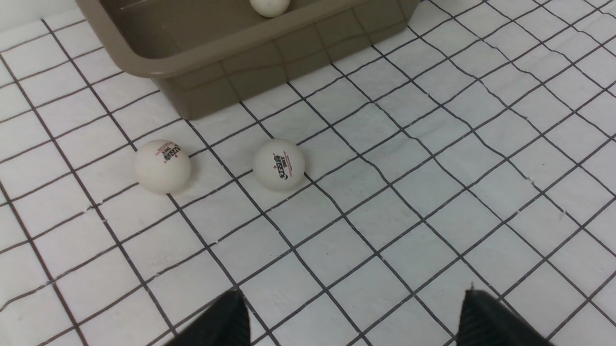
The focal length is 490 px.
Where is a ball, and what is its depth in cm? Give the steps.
Pixel: (161, 161)
Edge pixels: (135, 167), (190, 167)
Size in the image = 190 - 135 = 55 px
Real size: about 3.8 cm
Depth = focal length * real size / size in the image = 490 * 3.8 / 55 = 33.9 cm
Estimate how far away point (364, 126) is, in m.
0.430
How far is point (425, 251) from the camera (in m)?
0.369
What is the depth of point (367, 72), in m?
0.466
